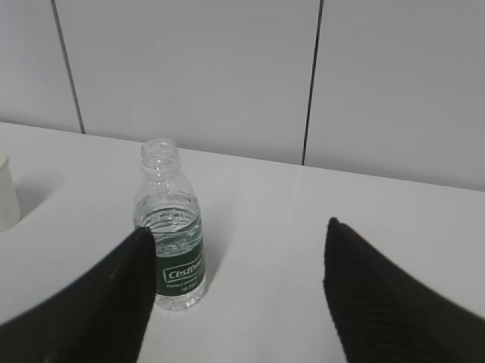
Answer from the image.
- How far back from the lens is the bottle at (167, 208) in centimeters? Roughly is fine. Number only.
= 32
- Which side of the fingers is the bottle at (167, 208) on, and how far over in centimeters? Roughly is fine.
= left 6
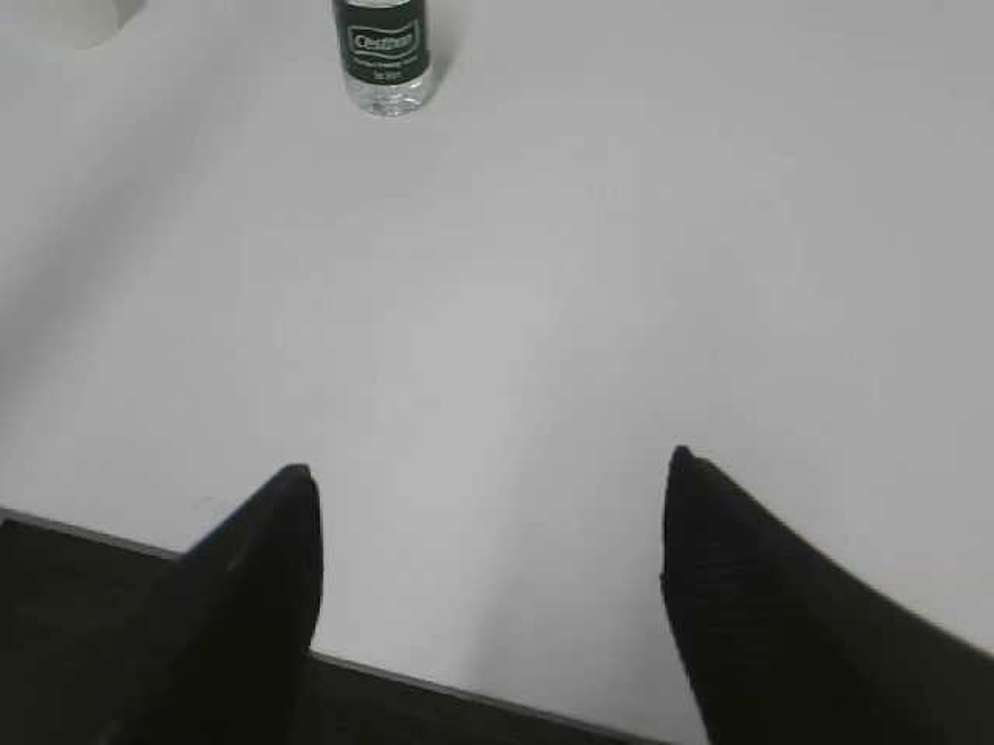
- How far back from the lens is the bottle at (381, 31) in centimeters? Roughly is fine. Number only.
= 43
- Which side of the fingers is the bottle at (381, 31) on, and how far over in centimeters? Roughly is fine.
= left 6
